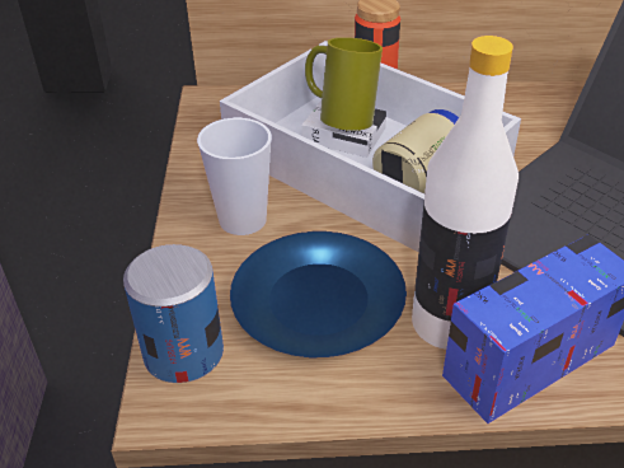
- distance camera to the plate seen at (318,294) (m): 0.778
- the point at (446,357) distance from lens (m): 0.680
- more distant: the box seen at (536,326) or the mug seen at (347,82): mug
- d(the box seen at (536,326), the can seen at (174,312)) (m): 0.299
